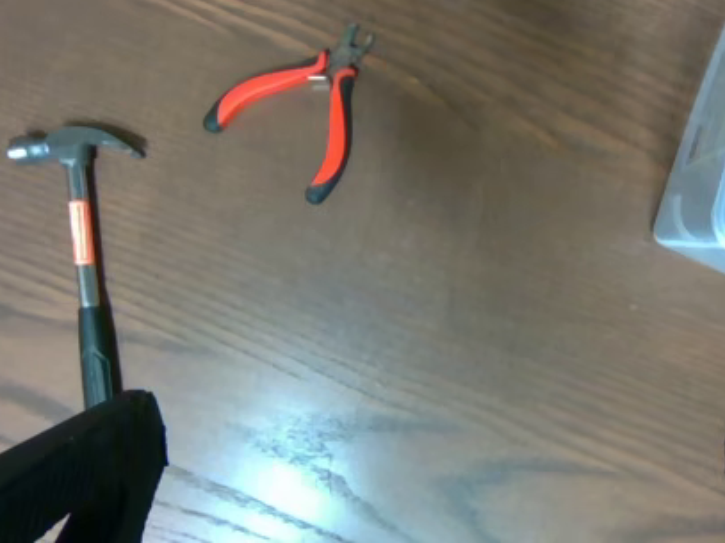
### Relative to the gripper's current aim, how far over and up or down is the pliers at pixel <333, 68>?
left 6.8 centimeters and up 0.2 centimeters

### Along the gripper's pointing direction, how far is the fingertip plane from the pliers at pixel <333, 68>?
28.5 centimeters

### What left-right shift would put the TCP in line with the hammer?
left 21.2 centimeters

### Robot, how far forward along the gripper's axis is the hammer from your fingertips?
23.8 centimeters

